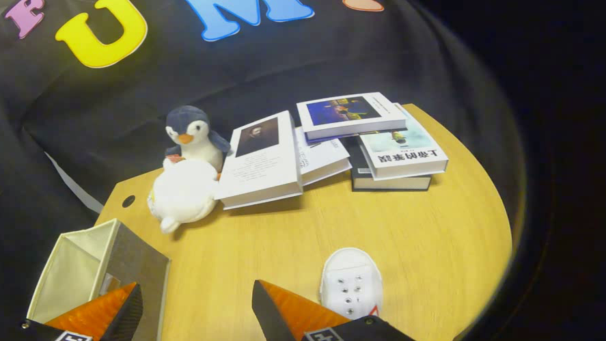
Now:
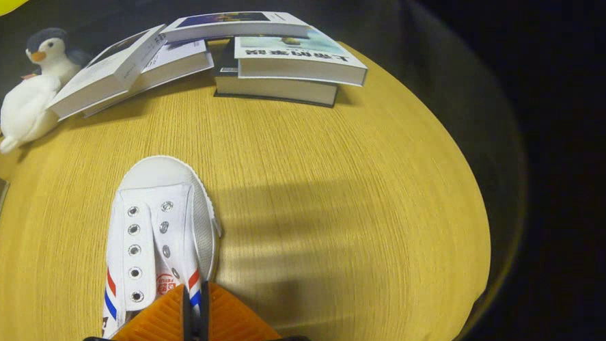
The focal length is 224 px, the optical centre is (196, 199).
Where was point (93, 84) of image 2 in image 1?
[274, 187]
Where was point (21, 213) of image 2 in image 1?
[198, 287]
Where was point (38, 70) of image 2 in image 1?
[176, 149]
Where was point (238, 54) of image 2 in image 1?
[374, 160]
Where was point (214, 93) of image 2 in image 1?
[352, 188]
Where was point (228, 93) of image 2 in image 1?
[362, 188]
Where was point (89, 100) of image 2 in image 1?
[263, 197]
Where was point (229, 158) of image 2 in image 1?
[378, 243]
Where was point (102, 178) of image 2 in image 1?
[289, 262]
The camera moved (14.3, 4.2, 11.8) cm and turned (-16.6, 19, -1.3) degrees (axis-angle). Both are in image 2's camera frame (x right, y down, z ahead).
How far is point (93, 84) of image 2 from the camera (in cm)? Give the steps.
Match in image 1: (274, 187)
Lens distortion: too large to triangulate
Depth ≈ 23.1 cm
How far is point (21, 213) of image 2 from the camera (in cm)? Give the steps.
Match in image 1: (198, 287)
Lens distortion: too large to triangulate
Depth ≈ 26.9 cm
